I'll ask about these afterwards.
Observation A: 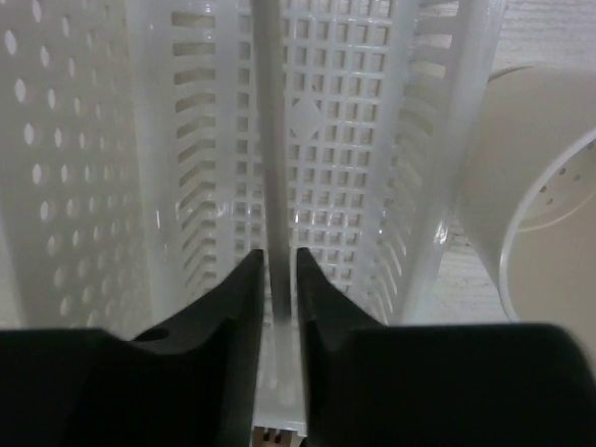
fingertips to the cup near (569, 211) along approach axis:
0.9 inches
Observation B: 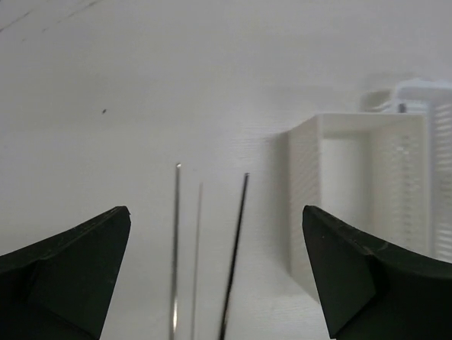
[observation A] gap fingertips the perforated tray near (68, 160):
3.0 inches
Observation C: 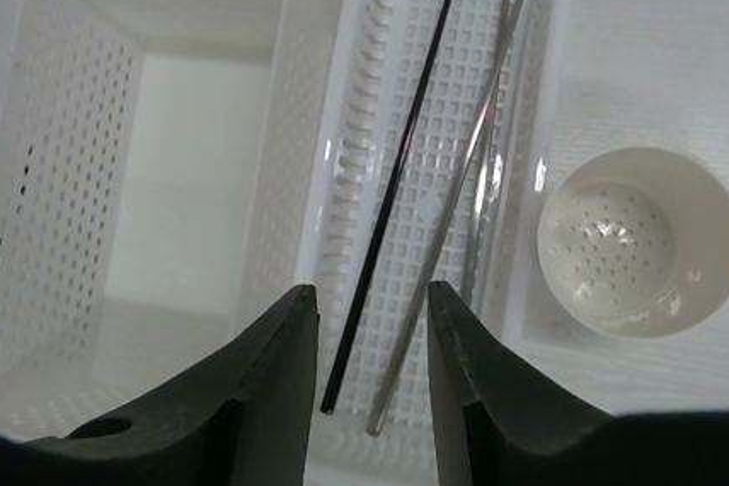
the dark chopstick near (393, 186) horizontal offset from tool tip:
Right: 0.2 inches
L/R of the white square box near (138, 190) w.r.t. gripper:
Left
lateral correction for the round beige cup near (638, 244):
Right
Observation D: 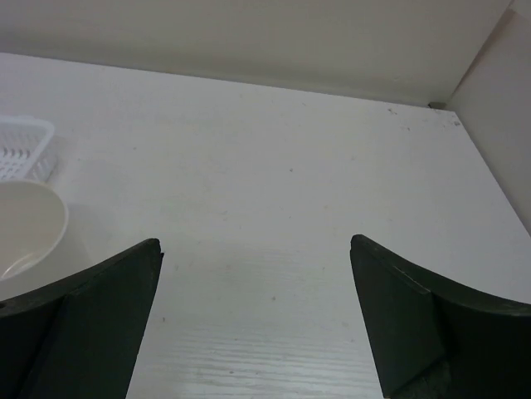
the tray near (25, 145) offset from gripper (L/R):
Left: 9.0 inches
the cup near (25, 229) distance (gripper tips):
7.6 inches
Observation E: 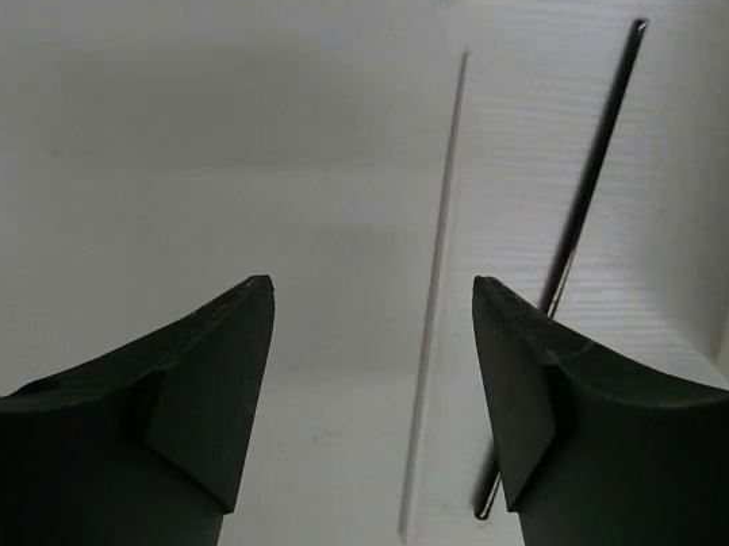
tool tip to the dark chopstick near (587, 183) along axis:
2.3 inches
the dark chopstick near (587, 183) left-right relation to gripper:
Right
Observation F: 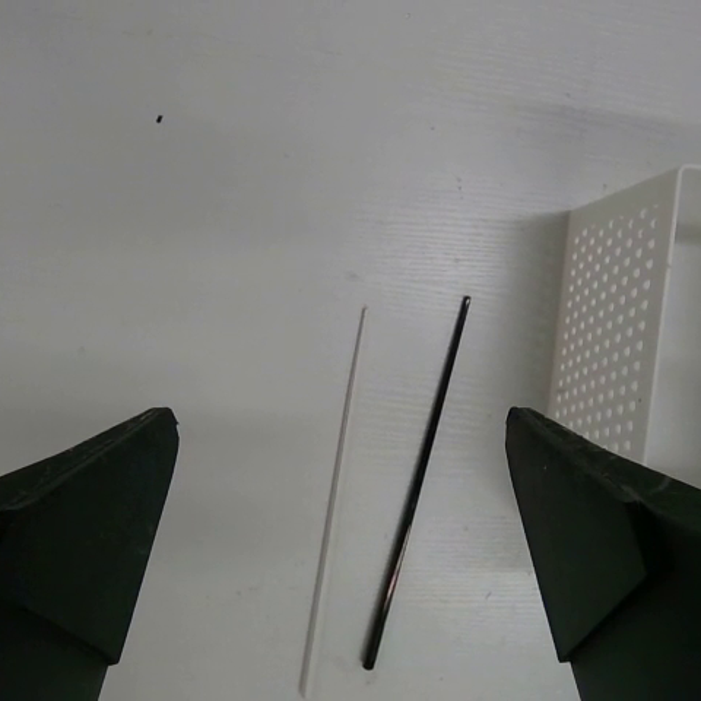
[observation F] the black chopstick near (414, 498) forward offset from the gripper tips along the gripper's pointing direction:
2.6 inches
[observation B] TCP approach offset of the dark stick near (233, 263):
3.1 inches
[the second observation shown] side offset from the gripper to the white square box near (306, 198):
Right: 3.8 inches
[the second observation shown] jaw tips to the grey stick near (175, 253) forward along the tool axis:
3.4 inches
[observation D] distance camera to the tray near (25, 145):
12.4 inches
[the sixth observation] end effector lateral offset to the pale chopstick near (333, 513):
Left: 0.3 inches
